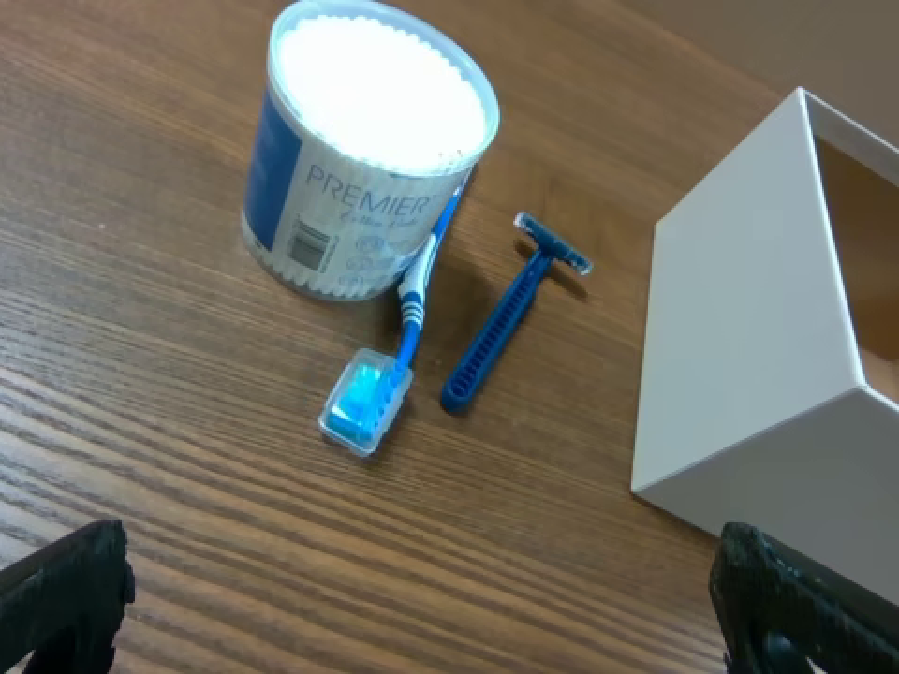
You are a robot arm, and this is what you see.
How far forward until the jaws are level with the box at (828, 431), in mm? Format: JSON

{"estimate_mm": 86}

How far should you strafe to line up with the box at (828, 431), in mm? Format: JSON Positive means left.

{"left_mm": -126}

